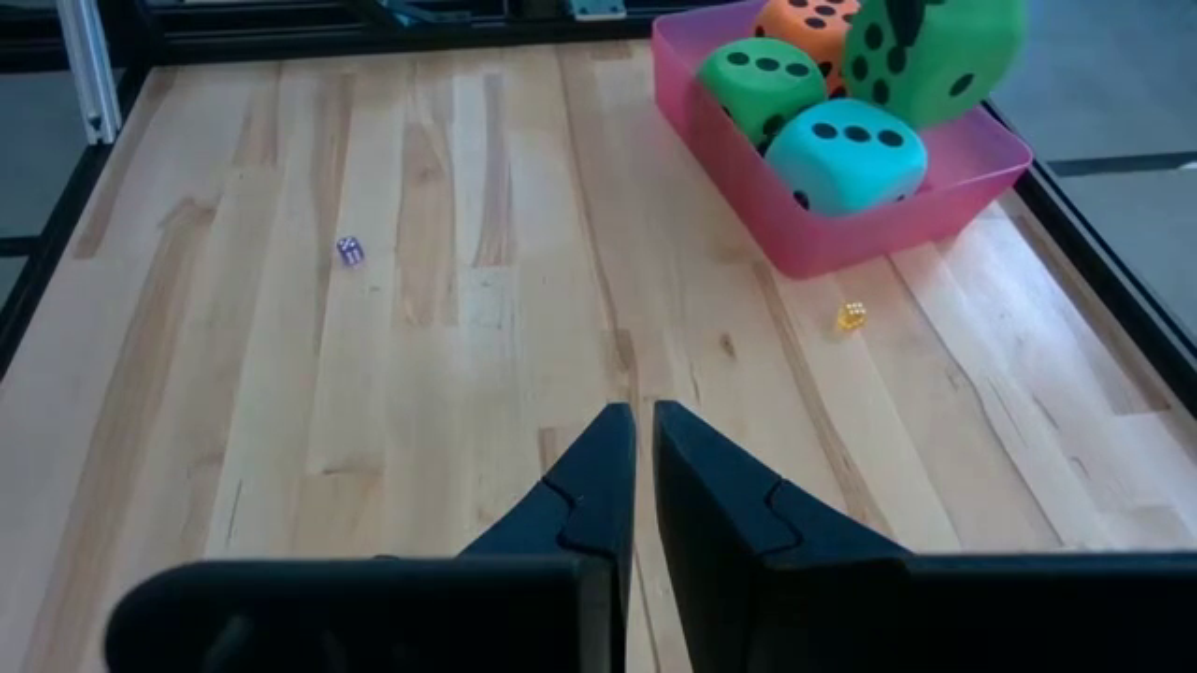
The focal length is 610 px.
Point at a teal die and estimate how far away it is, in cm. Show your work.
Position in the image: (846, 156)
Endpoints: (780, 175), (916, 135)
Span in pixels = √((916 - 780)² + (175 - 135)²) = 142 px
Actual span ≈ 9.1 cm
Depth = focal length · actual span / span in pixels = 610 · 9.1 / 142 = 39.1 cm
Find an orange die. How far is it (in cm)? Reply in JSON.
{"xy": [816, 30], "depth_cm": 46.0}
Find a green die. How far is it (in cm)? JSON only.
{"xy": [762, 77], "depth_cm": 43.1}
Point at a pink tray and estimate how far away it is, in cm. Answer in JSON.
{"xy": [812, 243], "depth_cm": 39.8}
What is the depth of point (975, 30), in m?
0.374
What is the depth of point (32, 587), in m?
0.300
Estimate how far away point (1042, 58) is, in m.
2.138
